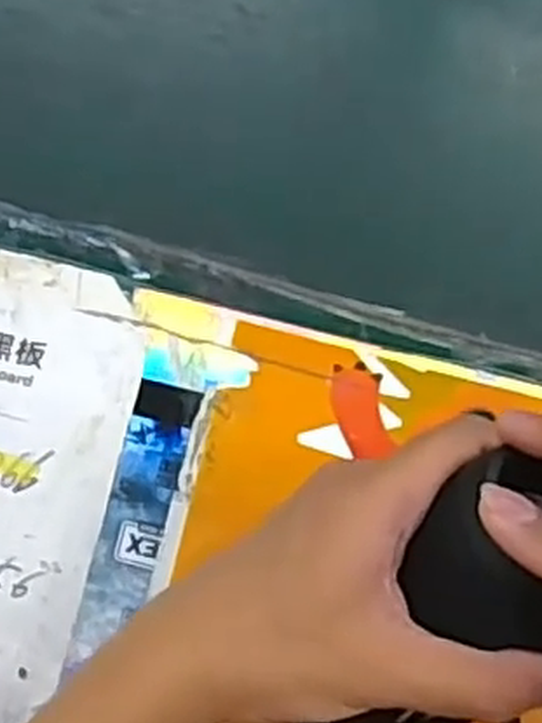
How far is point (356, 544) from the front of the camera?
33.1 cm

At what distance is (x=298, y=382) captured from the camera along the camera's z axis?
0.49 meters

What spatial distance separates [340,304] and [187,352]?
0.08 m

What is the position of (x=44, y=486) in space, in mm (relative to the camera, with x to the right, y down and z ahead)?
(-105, 58, 449)

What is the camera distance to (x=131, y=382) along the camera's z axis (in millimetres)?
475

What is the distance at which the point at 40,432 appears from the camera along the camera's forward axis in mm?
459

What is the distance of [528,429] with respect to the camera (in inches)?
12.94

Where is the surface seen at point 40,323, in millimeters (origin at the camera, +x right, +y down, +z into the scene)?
(-113, -19, 479)

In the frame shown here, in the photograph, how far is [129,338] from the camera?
0.48 m

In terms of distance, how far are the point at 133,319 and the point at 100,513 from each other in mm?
98

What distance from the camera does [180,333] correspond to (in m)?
0.49

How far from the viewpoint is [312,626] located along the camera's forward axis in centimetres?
32.9

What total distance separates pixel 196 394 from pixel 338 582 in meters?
0.17

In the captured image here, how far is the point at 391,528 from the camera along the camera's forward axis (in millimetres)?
331

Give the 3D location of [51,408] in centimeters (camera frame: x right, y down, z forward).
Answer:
(-10.5, 2.2, 46.4)

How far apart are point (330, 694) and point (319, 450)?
0.542 ft
